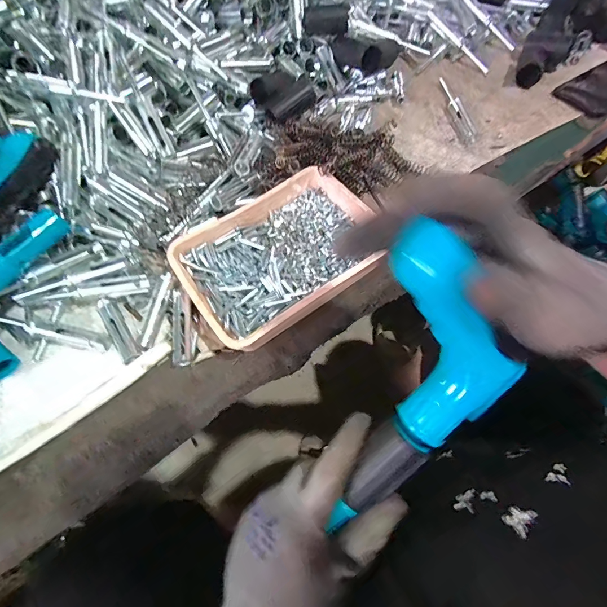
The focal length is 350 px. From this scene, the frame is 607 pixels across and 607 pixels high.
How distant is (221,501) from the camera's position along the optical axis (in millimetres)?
747

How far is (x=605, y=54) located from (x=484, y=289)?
684 millimetres

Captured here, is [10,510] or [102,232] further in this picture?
[102,232]

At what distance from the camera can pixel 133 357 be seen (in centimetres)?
34.0

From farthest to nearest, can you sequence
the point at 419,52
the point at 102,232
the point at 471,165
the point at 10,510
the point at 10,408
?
the point at 419,52 > the point at 471,165 > the point at 102,232 > the point at 10,408 > the point at 10,510

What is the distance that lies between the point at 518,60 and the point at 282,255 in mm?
504

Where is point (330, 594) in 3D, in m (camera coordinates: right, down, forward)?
(0.016, 0.169, 0.204)

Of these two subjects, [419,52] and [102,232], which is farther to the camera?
[419,52]

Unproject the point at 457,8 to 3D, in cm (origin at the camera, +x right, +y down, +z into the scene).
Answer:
(24.7, -47.3, 56.5)

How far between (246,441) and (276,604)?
27.12 inches

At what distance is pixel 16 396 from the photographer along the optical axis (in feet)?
1.082

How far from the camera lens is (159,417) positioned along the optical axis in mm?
321

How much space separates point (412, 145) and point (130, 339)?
1.393 ft

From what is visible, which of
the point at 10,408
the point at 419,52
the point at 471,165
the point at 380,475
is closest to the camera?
the point at 380,475

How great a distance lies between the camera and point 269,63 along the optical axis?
0.496 m

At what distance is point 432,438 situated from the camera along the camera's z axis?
210mm

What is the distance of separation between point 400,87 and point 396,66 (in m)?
0.088

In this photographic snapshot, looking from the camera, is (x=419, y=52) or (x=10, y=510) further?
(x=419, y=52)

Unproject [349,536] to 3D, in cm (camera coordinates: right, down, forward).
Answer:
(2.9, 14.8, 22.3)

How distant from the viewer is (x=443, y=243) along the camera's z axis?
0.164 meters

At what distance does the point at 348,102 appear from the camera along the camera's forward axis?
0.507 m

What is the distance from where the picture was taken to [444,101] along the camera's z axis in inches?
20.17

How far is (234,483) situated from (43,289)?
2.021 ft
